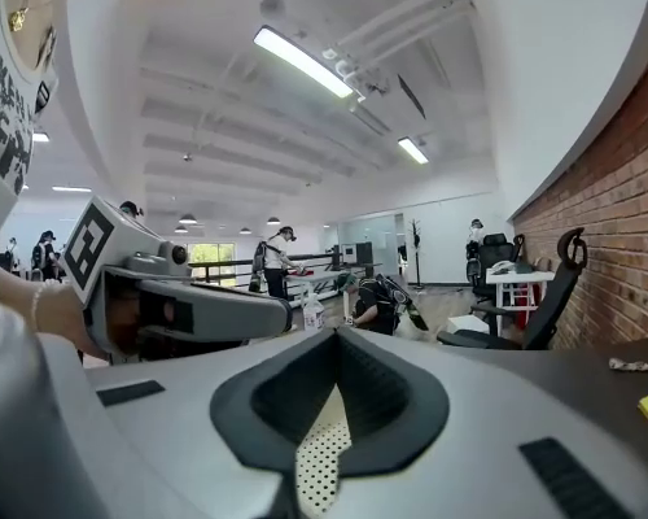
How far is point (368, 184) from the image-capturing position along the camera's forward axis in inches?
211.65

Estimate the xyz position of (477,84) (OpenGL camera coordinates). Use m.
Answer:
(2.029, 2.244, -1.513)

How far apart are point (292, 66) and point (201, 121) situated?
1.498 metres

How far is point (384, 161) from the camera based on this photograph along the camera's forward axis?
4.656 metres

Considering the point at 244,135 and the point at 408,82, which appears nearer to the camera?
the point at 408,82

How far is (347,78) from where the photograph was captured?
139.7cm

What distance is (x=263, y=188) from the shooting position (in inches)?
217.64

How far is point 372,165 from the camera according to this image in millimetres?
4722

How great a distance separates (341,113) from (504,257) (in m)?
3.539

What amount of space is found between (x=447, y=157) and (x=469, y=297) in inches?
130.24

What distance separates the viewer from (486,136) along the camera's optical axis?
2663 millimetres

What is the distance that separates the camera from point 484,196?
3.382 metres

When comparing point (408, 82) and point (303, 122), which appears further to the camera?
point (303, 122)

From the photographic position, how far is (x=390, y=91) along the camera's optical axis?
1583mm

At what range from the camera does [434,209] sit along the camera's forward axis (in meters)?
4.222

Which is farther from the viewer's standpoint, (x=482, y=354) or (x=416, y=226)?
(x=416, y=226)

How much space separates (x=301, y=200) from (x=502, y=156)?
18.835 ft

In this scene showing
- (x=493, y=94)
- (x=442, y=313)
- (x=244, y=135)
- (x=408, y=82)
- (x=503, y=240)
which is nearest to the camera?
(x=493, y=94)

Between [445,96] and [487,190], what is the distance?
8.087 ft

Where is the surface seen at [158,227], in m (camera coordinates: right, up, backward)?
(-5.106, 0.816, -5.031)

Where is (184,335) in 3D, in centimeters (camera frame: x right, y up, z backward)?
(-8.9, -5.1, -11.1)

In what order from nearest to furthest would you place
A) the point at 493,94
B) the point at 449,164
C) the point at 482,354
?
the point at 482,354
the point at 493,94
the point at 449,164

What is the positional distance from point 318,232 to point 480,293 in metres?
4.613
